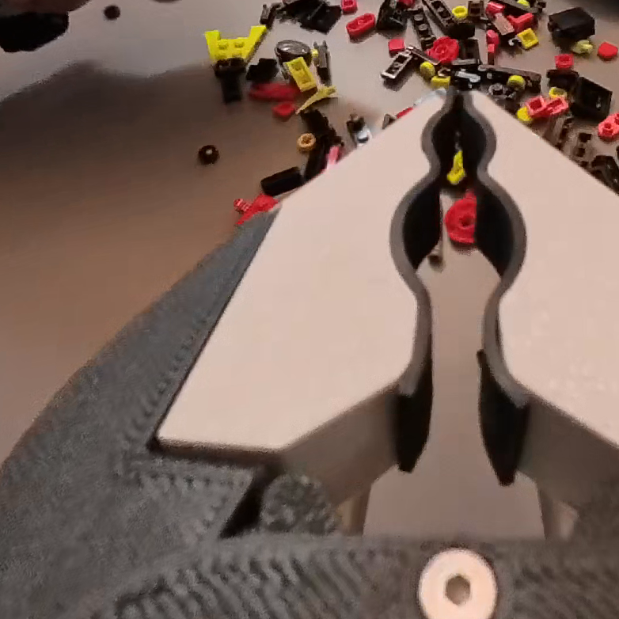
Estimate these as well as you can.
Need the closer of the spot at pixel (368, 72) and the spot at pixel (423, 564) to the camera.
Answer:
the spot at pixel (423, 564)
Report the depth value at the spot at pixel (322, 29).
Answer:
approx. 30.3cm
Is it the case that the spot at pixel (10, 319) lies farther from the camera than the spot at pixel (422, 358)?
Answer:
yes
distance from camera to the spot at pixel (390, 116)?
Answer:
approx. 26.1cm
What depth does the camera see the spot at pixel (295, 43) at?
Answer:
approx. 29.6cm
